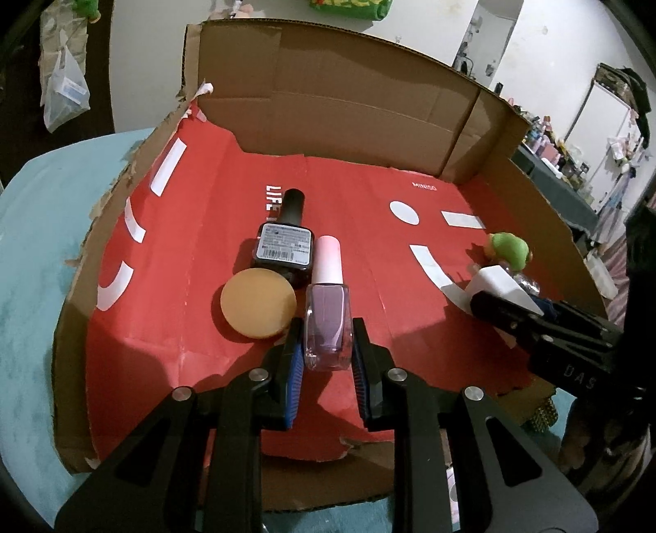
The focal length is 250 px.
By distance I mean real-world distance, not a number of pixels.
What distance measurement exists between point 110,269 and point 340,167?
222 millimetres

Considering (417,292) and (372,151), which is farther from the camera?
(372,151)

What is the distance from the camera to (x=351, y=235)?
18.7 cm

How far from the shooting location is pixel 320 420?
0.103 m

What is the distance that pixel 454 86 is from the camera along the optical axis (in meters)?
0.192

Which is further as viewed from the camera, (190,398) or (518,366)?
(518,366)

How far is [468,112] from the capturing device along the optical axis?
0.217m

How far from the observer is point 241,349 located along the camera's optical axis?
0.118m

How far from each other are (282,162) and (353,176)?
71 mm

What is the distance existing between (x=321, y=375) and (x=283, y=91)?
22.2cm

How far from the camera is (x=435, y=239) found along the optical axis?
0.706ft

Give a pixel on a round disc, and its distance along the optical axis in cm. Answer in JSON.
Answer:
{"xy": [258, 304], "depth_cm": 11.9}

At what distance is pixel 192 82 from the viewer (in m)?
0.147

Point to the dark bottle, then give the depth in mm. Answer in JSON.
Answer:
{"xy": [285, 246], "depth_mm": 140}

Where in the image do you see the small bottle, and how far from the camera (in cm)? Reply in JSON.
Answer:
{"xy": [328, 324], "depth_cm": 10.3}

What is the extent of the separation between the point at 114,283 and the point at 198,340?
0.161 ft

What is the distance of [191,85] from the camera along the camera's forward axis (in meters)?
0.147

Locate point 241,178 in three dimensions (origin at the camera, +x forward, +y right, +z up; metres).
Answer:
(0.197, -0.071, 0.070)

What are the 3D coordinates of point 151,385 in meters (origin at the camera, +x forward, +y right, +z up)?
(0.079, -0.074, -0.052)

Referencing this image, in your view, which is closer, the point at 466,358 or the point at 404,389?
the point at 404,389
